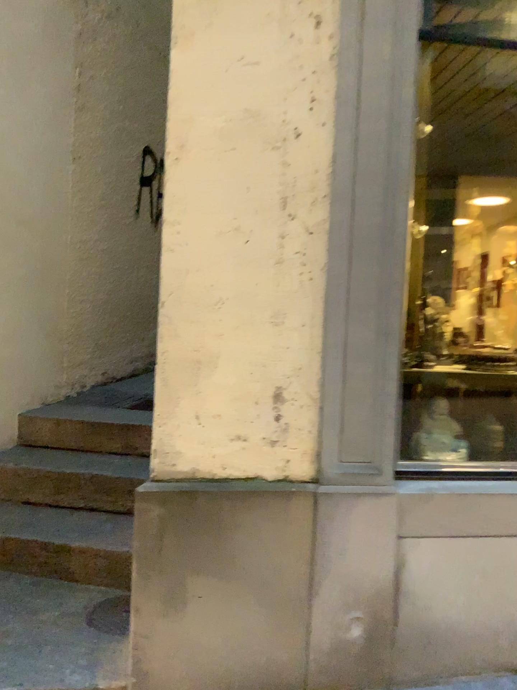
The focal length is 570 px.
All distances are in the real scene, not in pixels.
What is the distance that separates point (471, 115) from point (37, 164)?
9.61 feet

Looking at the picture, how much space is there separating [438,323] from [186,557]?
1248mm

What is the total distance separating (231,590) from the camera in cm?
173

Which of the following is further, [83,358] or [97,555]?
[83,358]

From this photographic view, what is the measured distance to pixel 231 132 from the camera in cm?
173

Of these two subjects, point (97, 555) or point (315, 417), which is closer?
point (315, 417)

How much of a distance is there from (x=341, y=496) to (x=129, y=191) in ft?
9.85

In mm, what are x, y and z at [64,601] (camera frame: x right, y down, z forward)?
(-754, 1030, 2240)

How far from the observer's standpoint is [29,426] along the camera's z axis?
3.08m

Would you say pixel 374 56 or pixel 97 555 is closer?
pixel 374 56

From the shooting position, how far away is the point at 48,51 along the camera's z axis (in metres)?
3.06

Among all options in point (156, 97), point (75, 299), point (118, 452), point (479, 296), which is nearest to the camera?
point (479, 296)

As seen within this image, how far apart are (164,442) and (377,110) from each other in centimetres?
119

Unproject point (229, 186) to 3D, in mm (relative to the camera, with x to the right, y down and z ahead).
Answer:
(-86, -457, 1731)

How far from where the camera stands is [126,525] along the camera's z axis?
2551 millimetres

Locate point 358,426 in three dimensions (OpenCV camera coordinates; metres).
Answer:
(0.31, 0.28, 1.79)

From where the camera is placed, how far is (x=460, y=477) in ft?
6.12

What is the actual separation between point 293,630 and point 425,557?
1.54ft

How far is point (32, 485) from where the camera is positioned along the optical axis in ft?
9.18

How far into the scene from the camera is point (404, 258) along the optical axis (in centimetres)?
176

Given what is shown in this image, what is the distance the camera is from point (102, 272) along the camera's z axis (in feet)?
12.3

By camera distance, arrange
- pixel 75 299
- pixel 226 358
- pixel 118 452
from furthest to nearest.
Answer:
pixel 75 299 > pixel 118 452 > pixel 226 358

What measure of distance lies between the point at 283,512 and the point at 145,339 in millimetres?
2901
